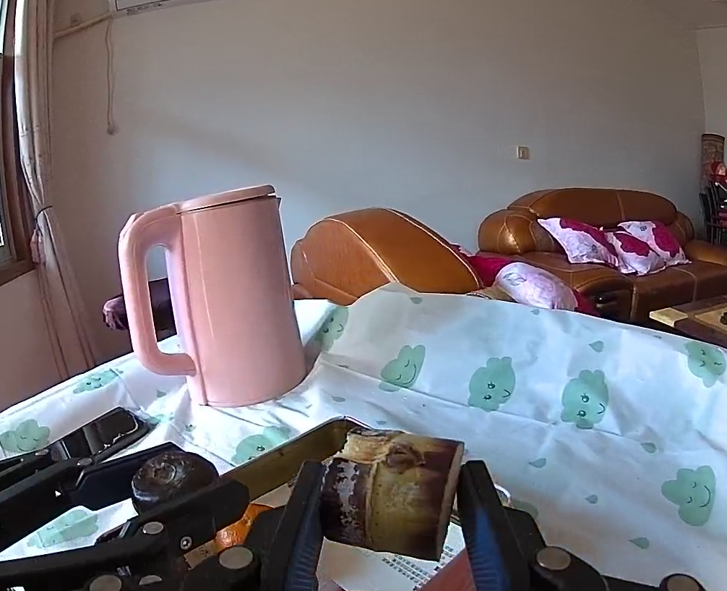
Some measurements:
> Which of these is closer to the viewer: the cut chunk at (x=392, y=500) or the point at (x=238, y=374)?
cut chunk at (x=392, y=500)
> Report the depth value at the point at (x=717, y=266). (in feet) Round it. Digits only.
8
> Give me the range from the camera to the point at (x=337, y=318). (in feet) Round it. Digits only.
2
